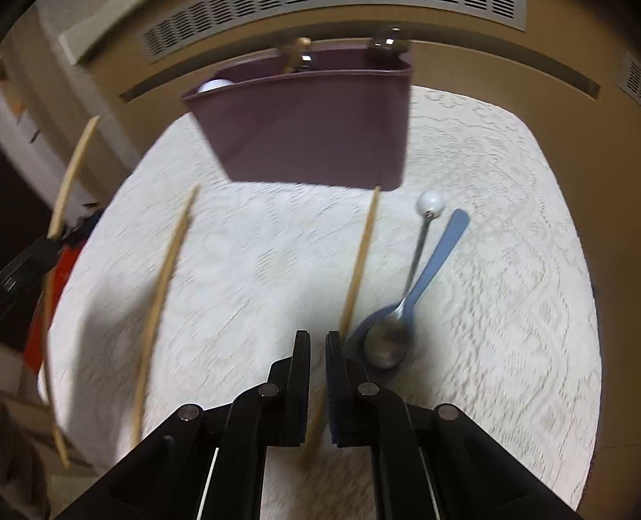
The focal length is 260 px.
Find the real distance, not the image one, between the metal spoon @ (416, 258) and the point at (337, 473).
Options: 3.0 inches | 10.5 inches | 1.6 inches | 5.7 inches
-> 5.7 inches
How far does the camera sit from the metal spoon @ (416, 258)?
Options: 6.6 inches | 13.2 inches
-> 6.6 inches
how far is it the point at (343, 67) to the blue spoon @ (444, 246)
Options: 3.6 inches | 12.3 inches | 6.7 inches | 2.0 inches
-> 6.7 inches
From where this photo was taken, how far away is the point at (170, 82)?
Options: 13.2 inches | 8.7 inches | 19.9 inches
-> 13.2 inches
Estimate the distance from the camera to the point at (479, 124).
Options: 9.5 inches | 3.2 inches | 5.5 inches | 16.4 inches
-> 9.5 inches
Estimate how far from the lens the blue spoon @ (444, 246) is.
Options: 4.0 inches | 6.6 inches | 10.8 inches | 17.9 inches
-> 6.6 inches
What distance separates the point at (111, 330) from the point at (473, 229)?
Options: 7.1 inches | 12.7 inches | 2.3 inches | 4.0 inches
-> 12.7 inches
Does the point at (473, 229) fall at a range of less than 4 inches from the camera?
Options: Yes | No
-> No
